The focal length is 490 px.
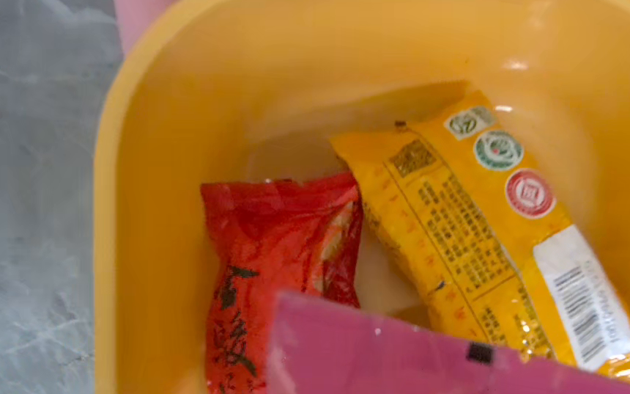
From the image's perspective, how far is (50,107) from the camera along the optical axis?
0.715 ft

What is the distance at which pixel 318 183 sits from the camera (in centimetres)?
16.6

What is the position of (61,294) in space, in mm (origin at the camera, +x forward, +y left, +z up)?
(208, 95, -37)

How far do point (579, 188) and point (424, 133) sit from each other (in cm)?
6.8

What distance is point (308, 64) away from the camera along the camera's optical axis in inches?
6.58

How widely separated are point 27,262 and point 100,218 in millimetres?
94

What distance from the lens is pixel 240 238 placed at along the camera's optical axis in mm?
168

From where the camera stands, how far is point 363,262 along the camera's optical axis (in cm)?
18.4

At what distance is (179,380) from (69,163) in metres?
0.10

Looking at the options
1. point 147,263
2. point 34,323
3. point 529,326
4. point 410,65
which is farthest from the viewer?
point 34,323

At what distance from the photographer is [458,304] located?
0.423 feet

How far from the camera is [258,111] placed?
187 mm

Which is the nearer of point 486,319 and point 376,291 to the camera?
point 486,319

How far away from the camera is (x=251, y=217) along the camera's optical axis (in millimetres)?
170

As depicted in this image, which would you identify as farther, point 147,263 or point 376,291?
point 376,291

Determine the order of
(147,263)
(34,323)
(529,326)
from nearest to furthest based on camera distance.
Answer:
(529,326) < (147,263) < (34,323)

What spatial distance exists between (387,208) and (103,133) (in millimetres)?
77

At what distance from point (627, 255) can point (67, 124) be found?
0.21 m

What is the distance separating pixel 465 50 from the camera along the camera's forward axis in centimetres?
15.7

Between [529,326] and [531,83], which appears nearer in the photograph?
[529,326]

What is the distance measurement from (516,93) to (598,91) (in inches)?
1.23

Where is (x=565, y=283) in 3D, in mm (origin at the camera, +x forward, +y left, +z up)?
(127, -71, -23)

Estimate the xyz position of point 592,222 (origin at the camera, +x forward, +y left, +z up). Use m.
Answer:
(0.169, -0.104, -0.009)
